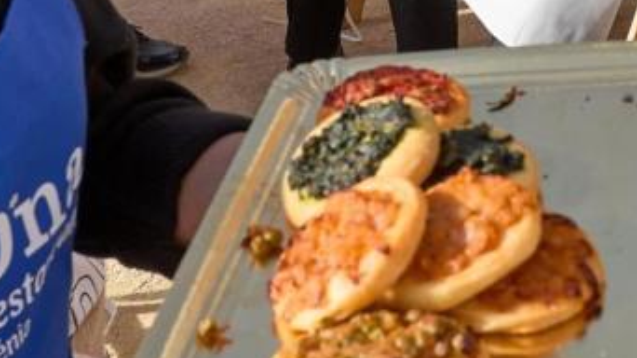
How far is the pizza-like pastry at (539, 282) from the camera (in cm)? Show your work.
Endpoints: (581, 227), (482, 335)
Real size ≈ 15.4 cm
Size in the image = √((581 - 482)² + (335 - 227)²) = 147 px
Focal length ≈ 1690 px
Distance from the camera = focal length · real size / size in the image = 1690 · 15.4 / 147 = 177.0 cm
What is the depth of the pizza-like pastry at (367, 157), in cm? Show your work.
Endpoints: (281, 186), (441, 130)
Real size ≈ 19.4 cm
Size in the image = √((441 - 281)² + (186 - 130)²) = 170 px
Distance from the camera = focal length · real size / size in the image = 1690 · 19.4 / 170 = 192.9 cm
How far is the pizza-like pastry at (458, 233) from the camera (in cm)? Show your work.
Endpoints: (488, 175), (445, 311)
Real size ≈ 15.5 cm
Size in the image = √((488 - 445)² + (311 - 175)²) = 143 px
Distance from the camera = focal length · real size / size in the image = 1690 · 15.5 / 143 = 183.2 cm
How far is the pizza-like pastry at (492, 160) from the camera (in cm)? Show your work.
Endpoints: (429, 178), (541, 186)
Real size ≈ 12.9 cm
Size in the image = √((541 - 429)² + (186 - 178)²) = 112 px
Distance from the camera = focal length · real size / size in the image = 1690 · 12.9 / 112 = 194.7 cm
